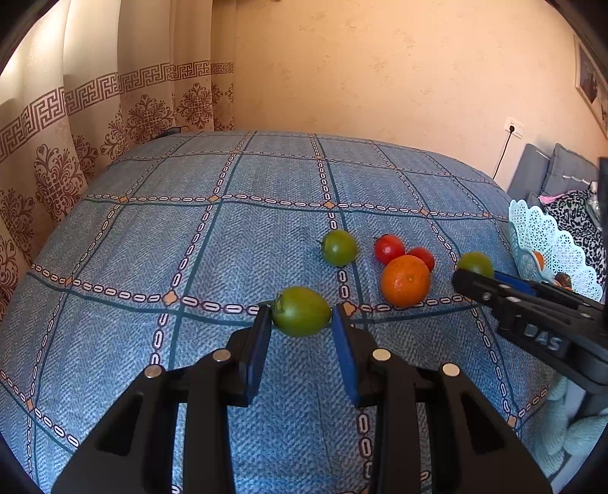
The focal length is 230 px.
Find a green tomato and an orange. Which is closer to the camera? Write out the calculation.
Green tomato: pixel (301, 312), depth ≈ 11.1 cm
Orange: pixel (405, 281), depth ≈ 15.1 cm
Depths: 11.1 < 15.1
Closer to the camera: green tomato
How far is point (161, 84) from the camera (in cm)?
36.2
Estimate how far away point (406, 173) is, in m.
0.342
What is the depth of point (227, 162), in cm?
29.8
